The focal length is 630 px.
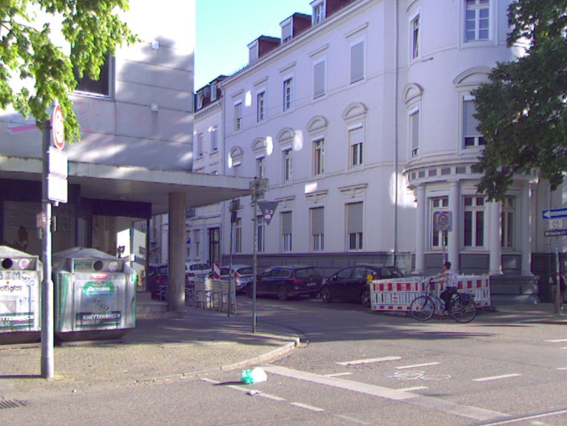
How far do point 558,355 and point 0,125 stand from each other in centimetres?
1177

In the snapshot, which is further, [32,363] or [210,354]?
[210,354]

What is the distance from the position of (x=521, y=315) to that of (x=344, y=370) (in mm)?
11879

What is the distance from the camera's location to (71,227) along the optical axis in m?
14.4

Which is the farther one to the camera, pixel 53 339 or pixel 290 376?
pixel 53 339

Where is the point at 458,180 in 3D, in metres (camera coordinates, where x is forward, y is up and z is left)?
(25.58, 1.15, -6.63)

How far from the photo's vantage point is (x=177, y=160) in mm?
16231

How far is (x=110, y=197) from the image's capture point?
18042 millimetres

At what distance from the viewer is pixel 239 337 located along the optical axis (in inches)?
456

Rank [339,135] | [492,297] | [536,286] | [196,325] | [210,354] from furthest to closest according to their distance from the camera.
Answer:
[339,135]
[536,286]
[492,297]
[196,325]
[210,354]

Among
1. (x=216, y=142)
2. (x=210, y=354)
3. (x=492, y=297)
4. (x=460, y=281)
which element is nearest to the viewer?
(x=210, y=354)

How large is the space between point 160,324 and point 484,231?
623 inches

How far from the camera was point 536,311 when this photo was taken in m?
19.7

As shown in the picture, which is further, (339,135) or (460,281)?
(339,135)

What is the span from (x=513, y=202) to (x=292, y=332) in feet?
51.8

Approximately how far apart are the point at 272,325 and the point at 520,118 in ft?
32.3

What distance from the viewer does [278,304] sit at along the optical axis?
22153 millimetres

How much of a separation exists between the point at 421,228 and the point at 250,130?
50.2ft

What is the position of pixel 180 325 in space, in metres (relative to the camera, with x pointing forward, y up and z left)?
(13.35, -2.32, 2.24)

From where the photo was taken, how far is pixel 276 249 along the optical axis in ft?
115

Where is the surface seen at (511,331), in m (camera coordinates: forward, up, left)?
(14.00, -2.45, -4.79)

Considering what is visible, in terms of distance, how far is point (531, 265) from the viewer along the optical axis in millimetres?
27070

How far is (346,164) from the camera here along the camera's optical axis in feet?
99.6
